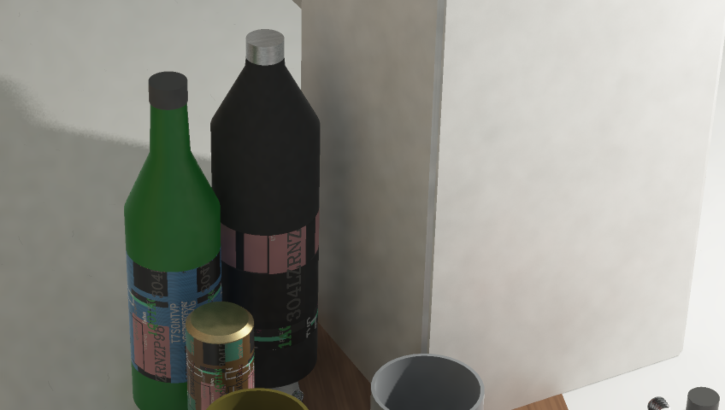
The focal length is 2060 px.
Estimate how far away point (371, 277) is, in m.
1.69
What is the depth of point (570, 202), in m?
1.63
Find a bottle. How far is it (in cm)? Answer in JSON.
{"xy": [270, 209], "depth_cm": 164.0}
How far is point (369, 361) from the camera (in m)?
1.74
